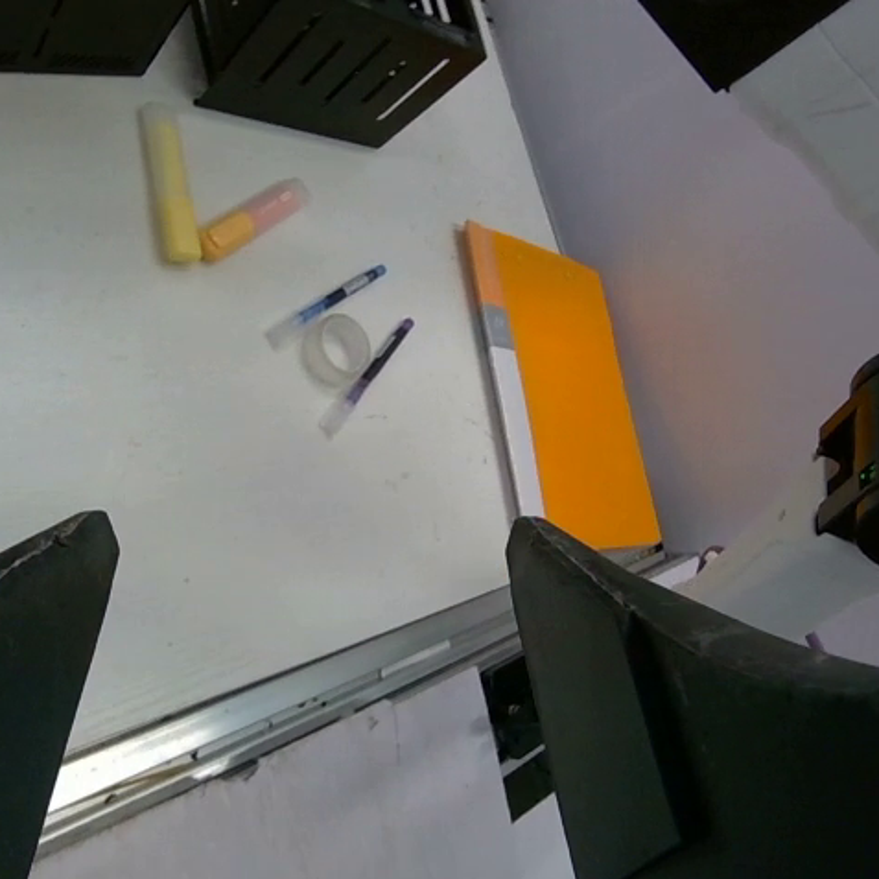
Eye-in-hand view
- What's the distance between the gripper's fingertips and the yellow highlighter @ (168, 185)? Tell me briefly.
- 39.4 cm in a straight line.
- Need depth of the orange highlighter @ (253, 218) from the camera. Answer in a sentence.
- Its depth is about 51.6 cm.
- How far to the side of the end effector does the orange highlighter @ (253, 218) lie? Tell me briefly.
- 5.5 cm to the left.
